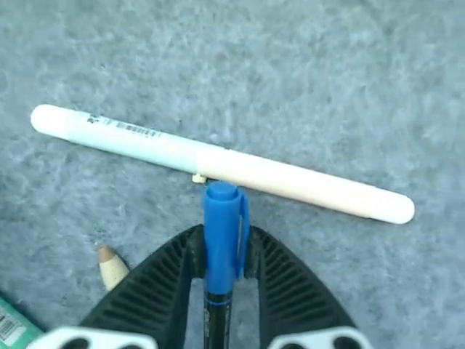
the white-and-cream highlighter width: 0.5 in
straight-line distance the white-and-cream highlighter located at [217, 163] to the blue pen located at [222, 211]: 0.8 in
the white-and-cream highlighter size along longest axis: 5.7 in
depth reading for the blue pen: 4.2 in
